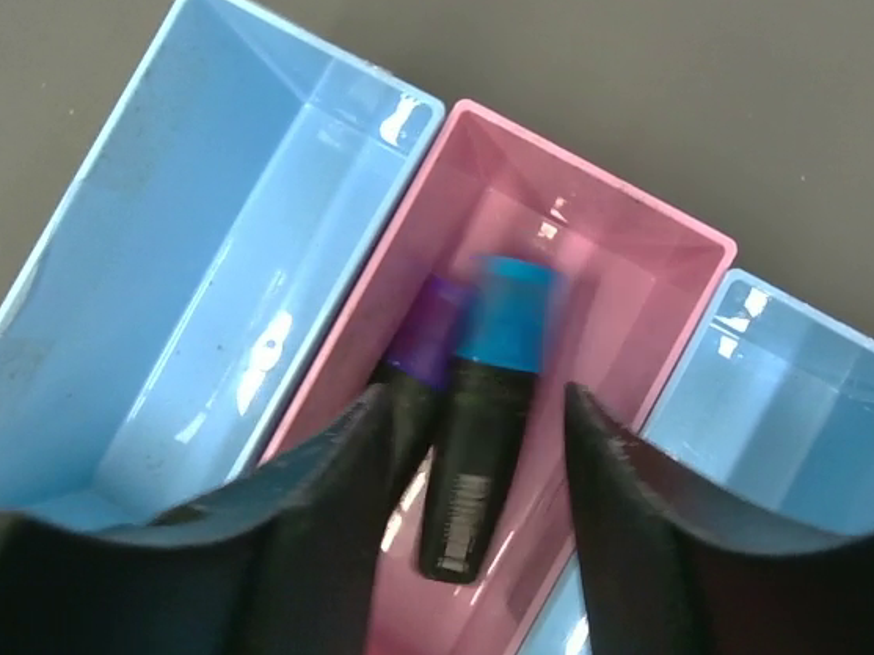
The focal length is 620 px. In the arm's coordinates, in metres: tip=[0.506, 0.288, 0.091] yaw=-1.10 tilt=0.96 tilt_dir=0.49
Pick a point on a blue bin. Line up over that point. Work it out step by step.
Blue bin: pixel (196, 261)
Where the gripper would land: (484, 391)
Error right in the image ~ -0.099 m
Error up in the image ~ 0.043 m
Image right, in the arm's axes = (cos(yaw), sin(yaw)) = (cos(-1.10), sin(-1.10)) = (0.454, -0.891)
Image up, in the arm's axes = (-sin(yaw), cos(yaw)) = (0.891, 0.454)
Move = error right * image right + error up * image up = -0.099 * (0.454, -0.891) + 0.043 * (0.891, 0.454) = (-0.007, 0.108) m
New position = tip + move = (0.506, 0.288) + (-0.007, 0.108) = (0.499, 0.396) m
Distance to move = sqrt((-0.007)**2 + 0.108**2) = 0.108 m
Lined up to begin with (within 0.02 m)? 0.108 >= 0.02, so no
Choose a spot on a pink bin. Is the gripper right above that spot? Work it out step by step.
Pink bin: pixel (636, 239)
Where the gripper would land: (484, 391)
Error right in the image ~ 0.043 m
Error up in the image ~ 0.045 m
Image right, in the arm's axes = (cos(yaw), sin(yaw)) = (cos(-1.10), sin(-1.10)) = (0.454, -0.891)
Image up, in the arm's axes = (-sin(yaw), cos(yaw)) = (0.891, 0.454)
Move = error right * image right + error up * image up = 0.043 * (0.454, -0.891) + 0.045 * (0.891, 0.454) = (0.060, -0.018) m
New position = tip + move = (0.506, 0.288) + (0.060, -0.018) = (0.566, 0.270) m
Distance to move = sqrt(0.060**2 + (-0.018)**2) = 0.063 m
Lined up (within 0.02 m)? 0.063 >= 0.02, so no
